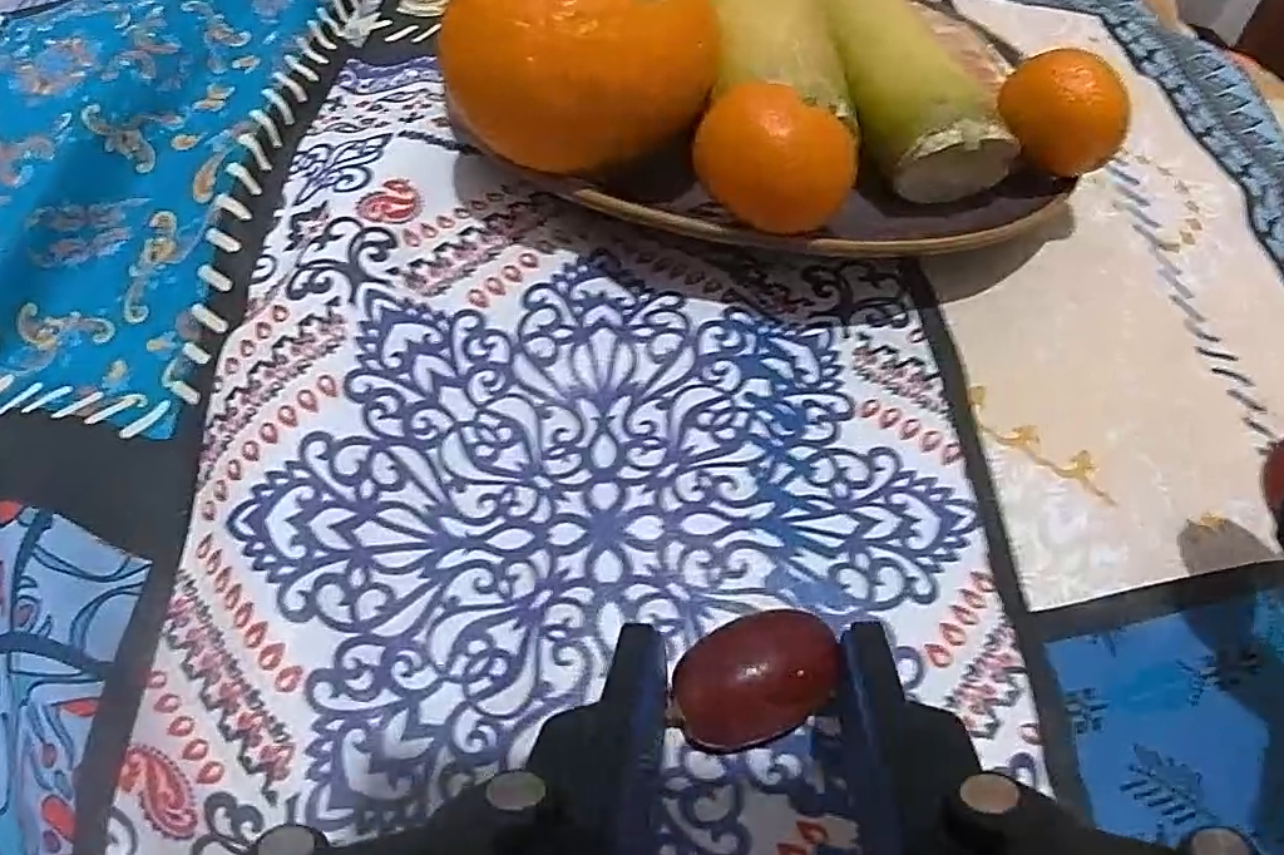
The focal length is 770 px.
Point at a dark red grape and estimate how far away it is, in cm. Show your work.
Position in the image: (755, 676)
Edges: (678, 722), (836, 636)
Size in the image = √((836 − 678)² + (722 − 636)²) = 180 px
Real size ≈ 2.8 cm
Distance = focal length × real size / size in the image = 770 × 2.8 / 180 = 12.0 cm
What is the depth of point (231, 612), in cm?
11.4
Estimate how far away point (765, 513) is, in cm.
14.6
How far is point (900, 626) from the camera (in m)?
0.138
